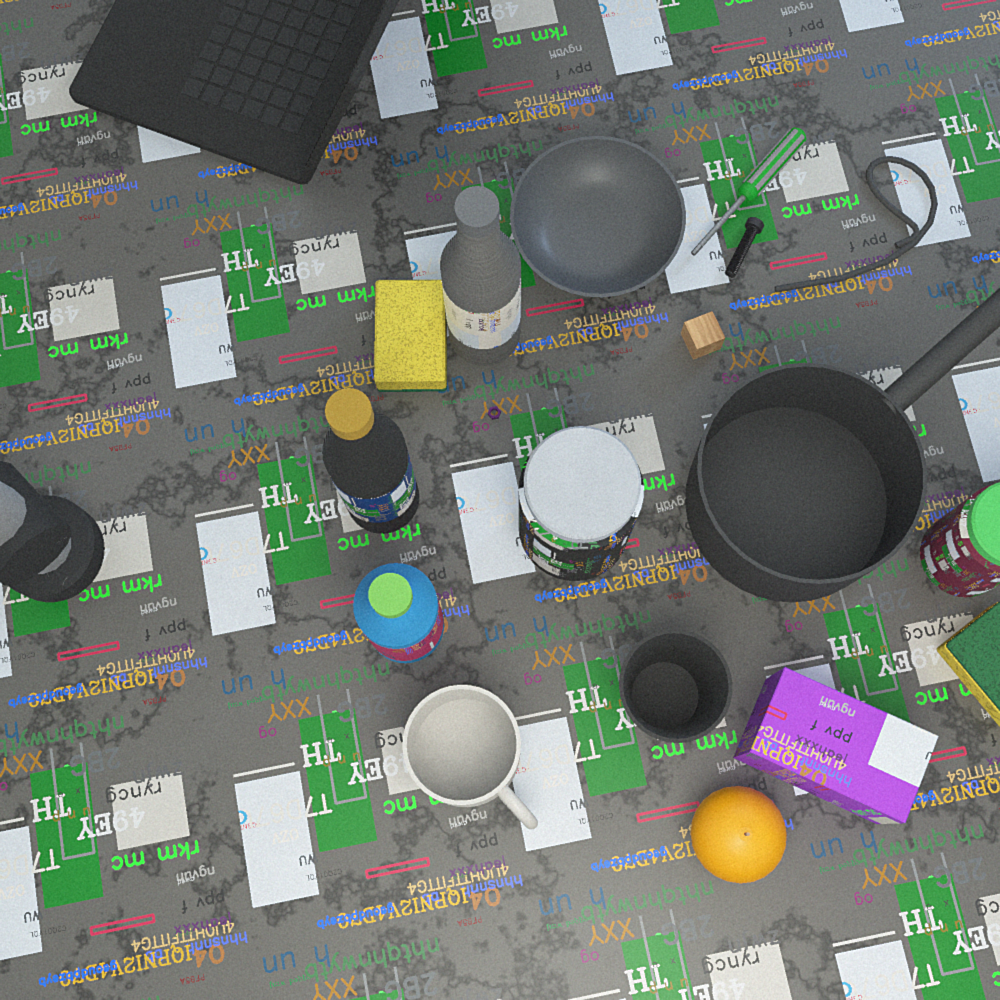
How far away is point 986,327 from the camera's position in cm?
99.9

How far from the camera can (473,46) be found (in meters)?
1.19

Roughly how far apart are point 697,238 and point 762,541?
269 millimetres

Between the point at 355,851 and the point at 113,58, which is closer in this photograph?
the point at 355,851

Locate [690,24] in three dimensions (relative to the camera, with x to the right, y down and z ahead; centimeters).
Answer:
(17.0, -42.4, 118.8)

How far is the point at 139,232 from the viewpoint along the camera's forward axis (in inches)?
45.08

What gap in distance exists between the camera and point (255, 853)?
3.340 ft

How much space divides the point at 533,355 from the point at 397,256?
146 millimetres

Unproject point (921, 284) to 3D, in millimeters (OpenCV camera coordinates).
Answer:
(356, -182, 1125)

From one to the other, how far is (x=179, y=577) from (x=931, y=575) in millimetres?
598

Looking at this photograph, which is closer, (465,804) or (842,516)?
(465,804)

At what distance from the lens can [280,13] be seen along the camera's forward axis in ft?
3.88

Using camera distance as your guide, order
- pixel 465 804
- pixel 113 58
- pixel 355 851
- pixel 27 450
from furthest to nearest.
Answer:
pixel 113 58, pixel 27 450, pixel 355 851, pixel 465 804

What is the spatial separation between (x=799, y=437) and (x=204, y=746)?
0.54 meters

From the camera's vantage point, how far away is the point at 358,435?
86.8cm

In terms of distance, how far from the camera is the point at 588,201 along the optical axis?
1.14m

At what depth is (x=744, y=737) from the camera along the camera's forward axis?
40.05 inches
